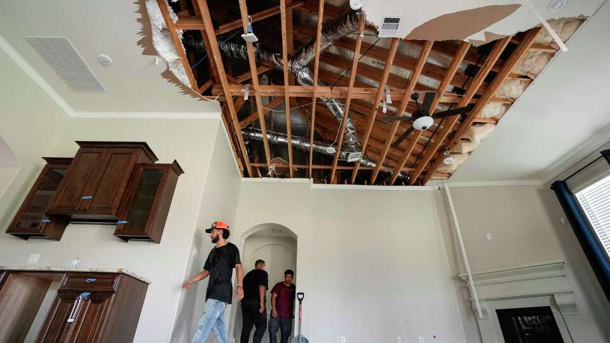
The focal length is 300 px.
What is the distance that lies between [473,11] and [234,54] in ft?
9.38

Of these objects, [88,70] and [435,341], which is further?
[435,341]

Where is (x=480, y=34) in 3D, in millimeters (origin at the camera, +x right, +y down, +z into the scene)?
(1877, -1468, 3203)

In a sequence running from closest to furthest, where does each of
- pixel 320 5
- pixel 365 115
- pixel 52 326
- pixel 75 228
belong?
1. pixel 52 326
2. pixel 320 5
3. pixel 75 228
4. pixel 365 115

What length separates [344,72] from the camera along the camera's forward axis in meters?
4.83

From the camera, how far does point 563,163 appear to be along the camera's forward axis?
4598mm

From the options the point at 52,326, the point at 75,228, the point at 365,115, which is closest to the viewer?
the point at 52,326

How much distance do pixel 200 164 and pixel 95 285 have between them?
2104mm

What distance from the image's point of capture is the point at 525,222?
4.88 m

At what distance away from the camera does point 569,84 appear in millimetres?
3465

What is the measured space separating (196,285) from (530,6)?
481 cm

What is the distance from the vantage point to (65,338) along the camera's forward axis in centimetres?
221

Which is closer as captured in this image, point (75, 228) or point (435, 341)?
point (75, 228)

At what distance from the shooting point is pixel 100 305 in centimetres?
234

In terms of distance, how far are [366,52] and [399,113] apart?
3.29ft

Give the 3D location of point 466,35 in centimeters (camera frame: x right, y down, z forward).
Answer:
(175, -147, 324)

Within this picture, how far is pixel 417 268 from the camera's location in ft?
18.2

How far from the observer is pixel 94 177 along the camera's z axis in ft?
11.8

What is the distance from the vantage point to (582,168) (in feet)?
14.1

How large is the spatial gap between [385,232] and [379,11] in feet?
13.4

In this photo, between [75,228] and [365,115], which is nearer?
[75,228]

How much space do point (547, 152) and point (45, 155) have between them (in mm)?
7331

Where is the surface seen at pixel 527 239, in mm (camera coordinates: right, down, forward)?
(3548, 1081, 4773)
